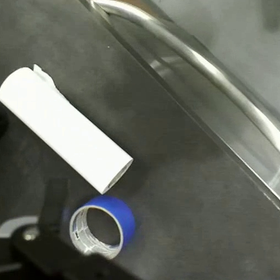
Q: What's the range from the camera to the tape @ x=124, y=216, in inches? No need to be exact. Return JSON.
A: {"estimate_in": 22}
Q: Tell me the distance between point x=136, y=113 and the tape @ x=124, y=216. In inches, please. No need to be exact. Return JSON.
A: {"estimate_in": 6}
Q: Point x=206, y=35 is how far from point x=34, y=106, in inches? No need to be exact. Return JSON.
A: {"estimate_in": 39}
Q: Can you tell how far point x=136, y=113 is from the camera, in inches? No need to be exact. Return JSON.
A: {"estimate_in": 22}
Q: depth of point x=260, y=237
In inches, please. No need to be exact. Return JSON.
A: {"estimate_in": 21}
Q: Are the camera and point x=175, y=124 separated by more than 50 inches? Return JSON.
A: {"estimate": false}
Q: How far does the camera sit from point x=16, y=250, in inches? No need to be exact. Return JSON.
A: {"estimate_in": 4}
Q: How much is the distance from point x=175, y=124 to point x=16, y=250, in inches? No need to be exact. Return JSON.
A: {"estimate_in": 18}
